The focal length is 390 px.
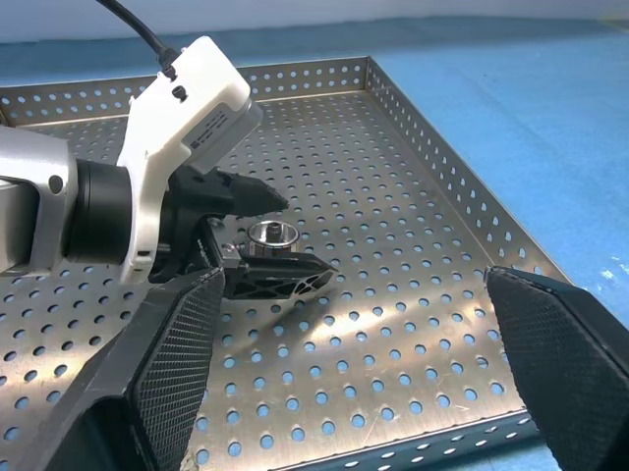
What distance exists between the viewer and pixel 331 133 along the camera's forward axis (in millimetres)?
397

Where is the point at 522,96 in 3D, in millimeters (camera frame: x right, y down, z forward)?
(250, -156, 450)

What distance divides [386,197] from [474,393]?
0.166m

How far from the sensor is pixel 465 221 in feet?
0.984

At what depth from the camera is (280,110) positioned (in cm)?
43.8

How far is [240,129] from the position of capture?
171 mm

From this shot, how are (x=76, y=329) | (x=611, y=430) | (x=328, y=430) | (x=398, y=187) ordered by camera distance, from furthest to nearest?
(x=398, y=187) > (x=76, y=329) > (x=328, y=430) > (x=611, y=430)

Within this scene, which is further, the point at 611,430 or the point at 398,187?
the point at 398,187

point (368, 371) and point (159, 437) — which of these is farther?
point (368, 371)

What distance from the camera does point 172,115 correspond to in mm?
159

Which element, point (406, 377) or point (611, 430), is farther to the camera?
point (406, 377)

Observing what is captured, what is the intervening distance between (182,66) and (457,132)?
0.312 metres

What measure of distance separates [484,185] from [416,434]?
0.576 ft

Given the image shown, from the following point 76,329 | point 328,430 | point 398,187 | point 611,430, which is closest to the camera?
point 611,430

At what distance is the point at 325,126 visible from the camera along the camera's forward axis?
1.345 ft

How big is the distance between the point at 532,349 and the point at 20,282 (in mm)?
290

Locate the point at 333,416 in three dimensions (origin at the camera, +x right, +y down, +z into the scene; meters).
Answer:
(0.014, 0.092, 0.193)

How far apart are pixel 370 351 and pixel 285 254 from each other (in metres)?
0.074

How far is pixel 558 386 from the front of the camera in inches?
2.92

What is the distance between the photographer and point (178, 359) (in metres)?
0.074

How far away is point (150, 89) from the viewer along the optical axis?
0.568 feet

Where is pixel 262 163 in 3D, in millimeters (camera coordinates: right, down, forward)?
(-40, -63, 361)

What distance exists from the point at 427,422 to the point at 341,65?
1.310 ft
